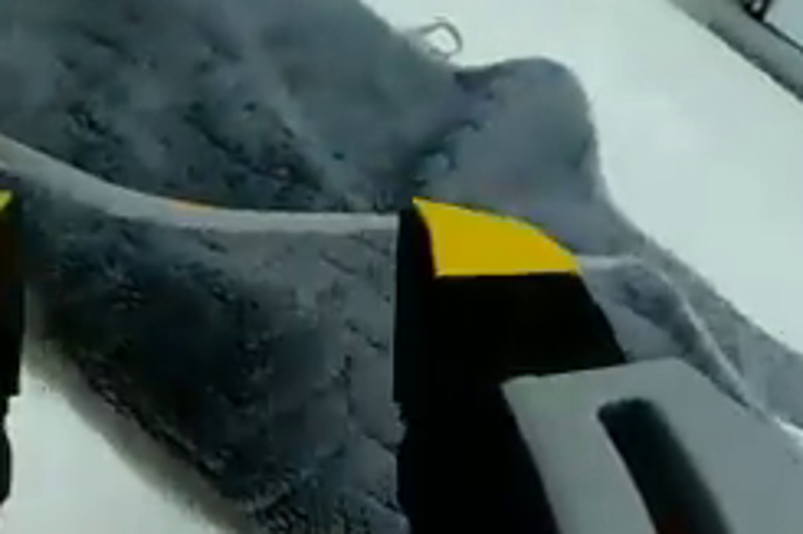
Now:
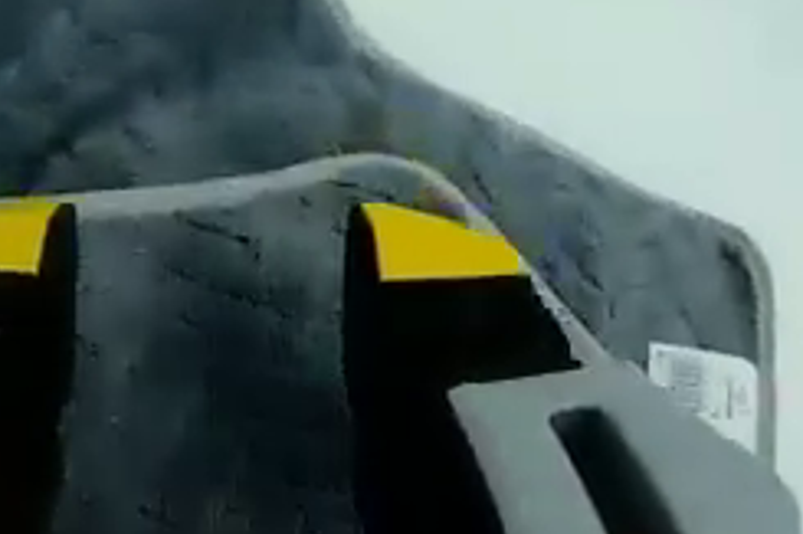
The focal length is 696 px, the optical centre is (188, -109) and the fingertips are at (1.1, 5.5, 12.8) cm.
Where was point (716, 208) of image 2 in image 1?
out of view
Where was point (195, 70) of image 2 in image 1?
[522, 190]
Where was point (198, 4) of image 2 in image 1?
[533, 148]
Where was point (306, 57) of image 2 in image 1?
[576, 198]
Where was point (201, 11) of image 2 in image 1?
[532, 153]
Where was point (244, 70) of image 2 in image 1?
[546, 198]
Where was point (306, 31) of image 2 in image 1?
[578, 182]
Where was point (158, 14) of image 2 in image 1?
[510, 146]
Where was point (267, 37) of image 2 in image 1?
[556, 180]
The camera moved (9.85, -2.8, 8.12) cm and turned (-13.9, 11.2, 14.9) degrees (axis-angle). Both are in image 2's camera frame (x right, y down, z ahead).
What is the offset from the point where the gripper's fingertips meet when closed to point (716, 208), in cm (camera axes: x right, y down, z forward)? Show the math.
Match in image 1: out of view, so can't triangulate
Depth ≈ 19.3 cm
Right of the camera ≈ 20.7 cm
Down from the camera ≈ 12.4 cm
Offset = (right, down, depth) − fingertips = (20.7, 12.4, 19.3) − (1.1, 5.5, 12.8) = (19.6, 6.9, 6.5) cm
If I closed now, would that point be between the fingertips? no
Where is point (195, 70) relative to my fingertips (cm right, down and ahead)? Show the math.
Match in image 1: (522, 190)
Lens distortion: too large to triangulate
Depth ≈ 19.5 cm
Right of the camera = (x − centre x) × depth / focal length = (195 − 188) × 19.5 / 696 = 0.2 cm
Down from the camera = (y − centre y) × depth / focal length = (70 − (-109)) × 19.5 / 696 = 5.0 cm
Offset = (right, down, depth) − fingertips = (0.2, 5.0, 19.5) − (1.1, 5.5, 12.8) = (-0.9, -0.5, 6.7) cm
If I closed now, would that point be between the fingertips? no
